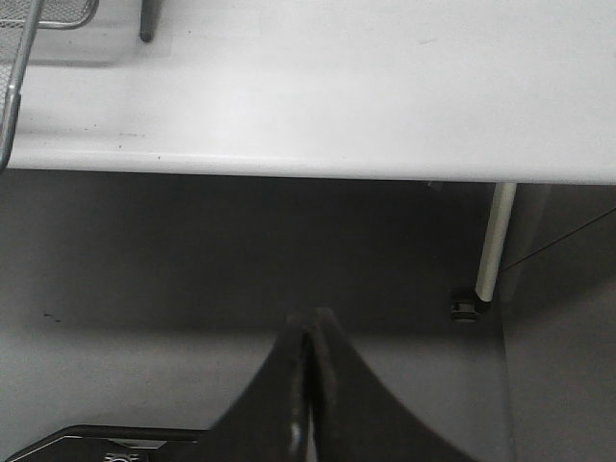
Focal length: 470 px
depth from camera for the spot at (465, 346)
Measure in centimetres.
Maybe 107.5 centimetres.
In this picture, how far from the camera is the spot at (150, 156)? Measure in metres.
Looks like 0.381 metres.
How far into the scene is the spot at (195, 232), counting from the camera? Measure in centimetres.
Close to 114.2 centimetres.
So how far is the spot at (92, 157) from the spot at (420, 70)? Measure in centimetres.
roughly 28.2 centimetres
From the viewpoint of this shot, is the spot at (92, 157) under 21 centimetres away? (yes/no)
No
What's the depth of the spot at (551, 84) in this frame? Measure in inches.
Maybe 16.3 inches.
